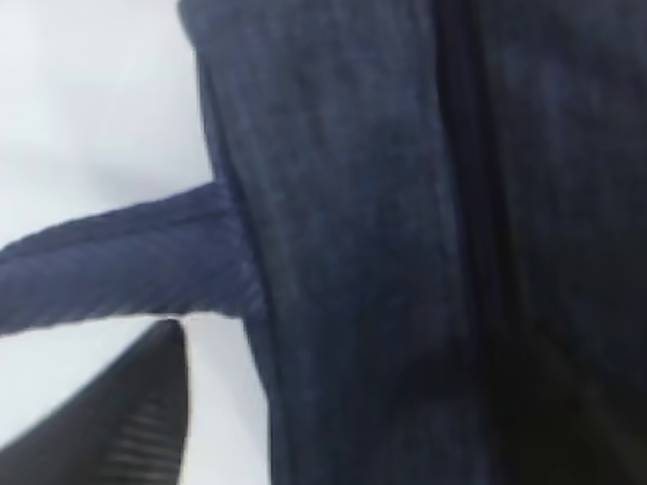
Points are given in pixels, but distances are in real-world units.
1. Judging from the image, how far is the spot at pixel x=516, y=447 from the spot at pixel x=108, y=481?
About 6.0 centimeters.
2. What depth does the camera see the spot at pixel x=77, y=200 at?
About 29.0 centimeters.
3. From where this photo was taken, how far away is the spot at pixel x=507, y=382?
About 11.4 centimeters.
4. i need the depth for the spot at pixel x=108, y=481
About 8.5 centimeters.
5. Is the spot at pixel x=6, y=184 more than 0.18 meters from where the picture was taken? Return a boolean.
True
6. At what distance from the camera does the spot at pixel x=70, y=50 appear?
About 27.8 centimeters.
